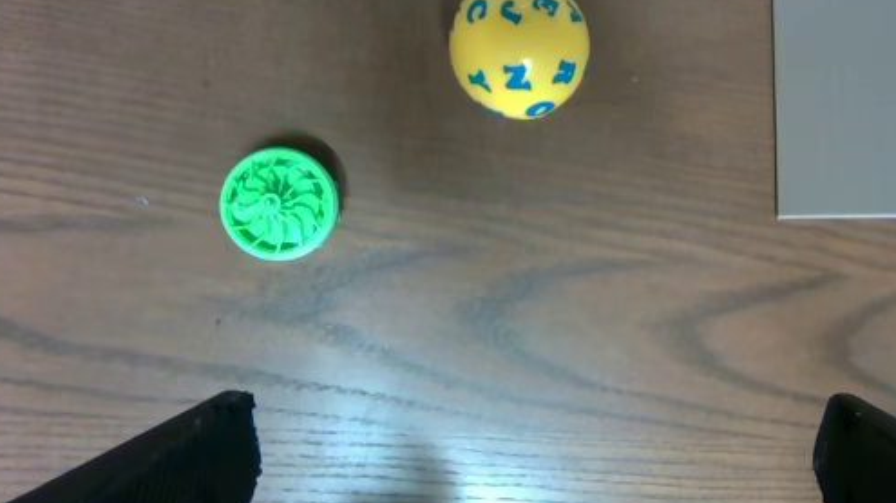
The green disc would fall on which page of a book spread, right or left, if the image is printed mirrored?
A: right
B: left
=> A
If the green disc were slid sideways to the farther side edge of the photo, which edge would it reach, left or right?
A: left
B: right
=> B
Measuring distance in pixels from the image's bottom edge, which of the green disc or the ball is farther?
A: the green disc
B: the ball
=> B
